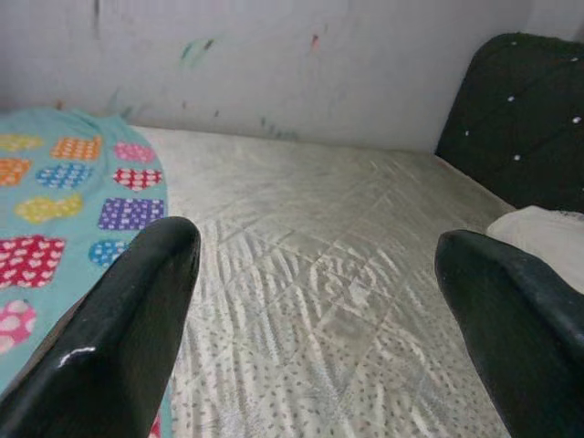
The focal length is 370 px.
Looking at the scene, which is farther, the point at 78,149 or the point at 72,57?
the point at 72,57

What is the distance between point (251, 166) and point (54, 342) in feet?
3.711

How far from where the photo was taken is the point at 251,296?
67.6 cm

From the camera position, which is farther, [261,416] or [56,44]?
[56,44]

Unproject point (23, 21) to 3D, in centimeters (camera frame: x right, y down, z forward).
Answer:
(-77.7, -55.6, 106.0)

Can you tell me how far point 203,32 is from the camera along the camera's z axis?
1.211m

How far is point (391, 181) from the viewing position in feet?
4.330

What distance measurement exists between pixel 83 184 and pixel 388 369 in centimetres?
76.4

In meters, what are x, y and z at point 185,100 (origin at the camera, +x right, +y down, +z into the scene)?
(-0.390, -0.408, 1.297)

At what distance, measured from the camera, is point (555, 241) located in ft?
2.989

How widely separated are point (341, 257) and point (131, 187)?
530 mm

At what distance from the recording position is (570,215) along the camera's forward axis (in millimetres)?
996

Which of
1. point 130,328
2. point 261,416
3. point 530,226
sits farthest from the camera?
point 530,226

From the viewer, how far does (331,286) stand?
0.750m

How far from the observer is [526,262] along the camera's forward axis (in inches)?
3.03

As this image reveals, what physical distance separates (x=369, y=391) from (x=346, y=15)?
1.237 m

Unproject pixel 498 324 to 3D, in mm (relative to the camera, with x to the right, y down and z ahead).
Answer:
(40, 21, 75)

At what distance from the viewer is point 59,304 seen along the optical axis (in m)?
0.572

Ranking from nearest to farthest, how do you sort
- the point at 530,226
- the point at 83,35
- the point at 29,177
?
the point at 29,177, the point at 530,226, the point at 83,35

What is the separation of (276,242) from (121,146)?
571mm

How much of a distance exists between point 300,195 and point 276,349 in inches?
21.73

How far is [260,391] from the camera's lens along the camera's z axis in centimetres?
52.1

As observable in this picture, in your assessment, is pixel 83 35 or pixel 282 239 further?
pixel 83 35
